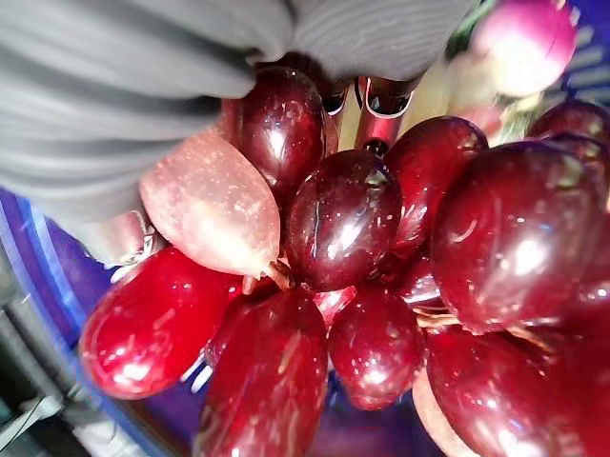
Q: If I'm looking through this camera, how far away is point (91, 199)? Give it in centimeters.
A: about 6.5 centimeters
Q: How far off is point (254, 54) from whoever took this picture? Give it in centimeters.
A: about 6.2 centimeters
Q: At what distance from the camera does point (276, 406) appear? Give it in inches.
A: about 2.4 inches
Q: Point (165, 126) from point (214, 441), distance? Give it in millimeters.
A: about 65 millimeters
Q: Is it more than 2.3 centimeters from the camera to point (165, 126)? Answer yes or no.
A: yes
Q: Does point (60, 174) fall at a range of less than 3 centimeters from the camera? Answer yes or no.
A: no
